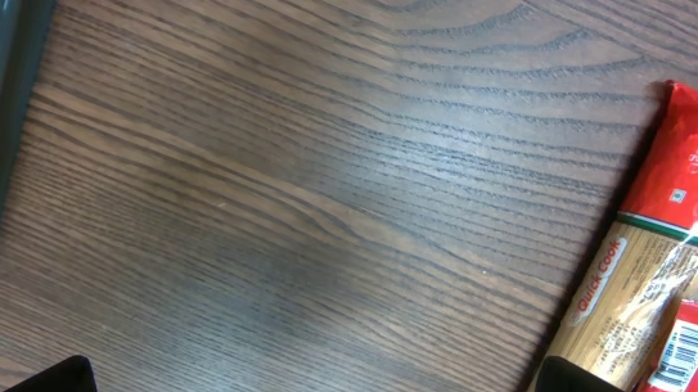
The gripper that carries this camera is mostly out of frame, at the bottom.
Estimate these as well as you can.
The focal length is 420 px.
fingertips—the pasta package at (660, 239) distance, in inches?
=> 7.7
